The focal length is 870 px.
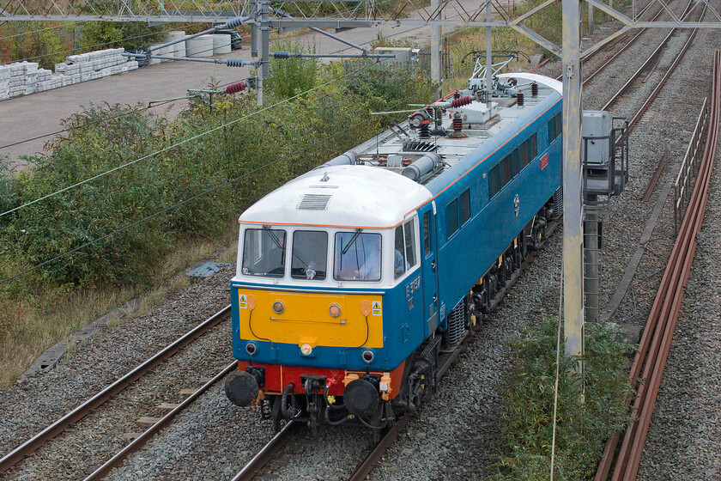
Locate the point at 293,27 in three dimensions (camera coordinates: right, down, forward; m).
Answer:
(-1.47, -4.73, 19.39)

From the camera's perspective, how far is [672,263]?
16094 millimetres

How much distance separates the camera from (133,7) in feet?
105

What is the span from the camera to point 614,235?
1783 cm

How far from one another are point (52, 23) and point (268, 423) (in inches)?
1408

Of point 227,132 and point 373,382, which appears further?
point 227,132

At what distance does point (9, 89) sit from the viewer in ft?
103

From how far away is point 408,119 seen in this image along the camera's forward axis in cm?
1459

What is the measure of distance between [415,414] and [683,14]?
4312 cm

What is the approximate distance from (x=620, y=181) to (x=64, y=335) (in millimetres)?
8967

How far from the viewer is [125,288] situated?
16.0m

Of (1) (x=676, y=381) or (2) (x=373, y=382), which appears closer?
(2) (x=373, y=382)

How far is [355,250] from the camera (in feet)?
31.3

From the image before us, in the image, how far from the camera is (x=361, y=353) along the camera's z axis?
31.2ft

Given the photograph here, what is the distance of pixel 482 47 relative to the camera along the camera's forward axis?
4034 cm

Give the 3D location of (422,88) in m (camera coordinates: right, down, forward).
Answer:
(1.91, -4.66, 26.78)

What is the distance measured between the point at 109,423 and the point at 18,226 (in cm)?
605

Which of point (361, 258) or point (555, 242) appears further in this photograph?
point (555, 242)

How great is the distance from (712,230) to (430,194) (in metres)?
9.74

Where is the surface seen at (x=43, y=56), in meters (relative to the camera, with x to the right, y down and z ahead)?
(-13.09, -7.60, 36.09)

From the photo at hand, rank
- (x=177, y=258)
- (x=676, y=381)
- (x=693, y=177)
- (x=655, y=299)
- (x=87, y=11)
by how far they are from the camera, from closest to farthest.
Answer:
(x=676, y=381)
(x=655, y=299)
(x=177, y=258)
(x=693, y=177)
(x=87, y=11)

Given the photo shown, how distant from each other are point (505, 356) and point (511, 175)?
368 centimetres

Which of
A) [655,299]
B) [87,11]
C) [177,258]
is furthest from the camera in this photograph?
[87,11]
